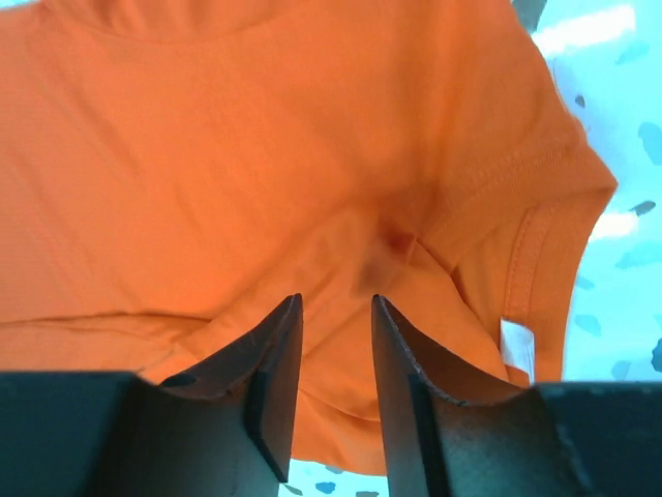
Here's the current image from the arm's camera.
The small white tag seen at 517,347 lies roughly 4.3 in from the fingertips.
